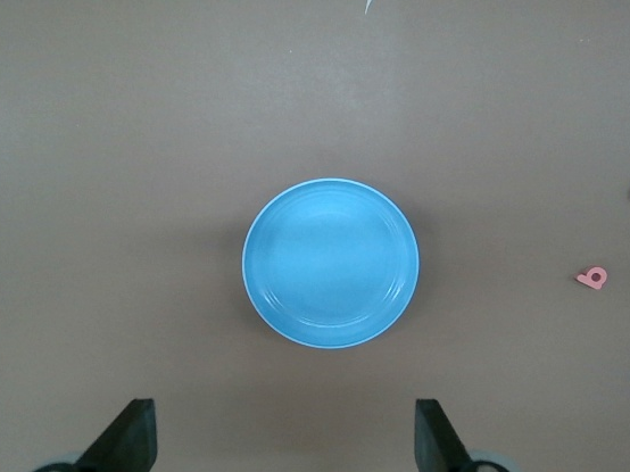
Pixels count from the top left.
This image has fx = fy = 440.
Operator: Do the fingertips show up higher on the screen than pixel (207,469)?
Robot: yes
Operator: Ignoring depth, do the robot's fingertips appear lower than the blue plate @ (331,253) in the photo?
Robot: yes
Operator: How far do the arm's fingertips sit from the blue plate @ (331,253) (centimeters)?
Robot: 35.1
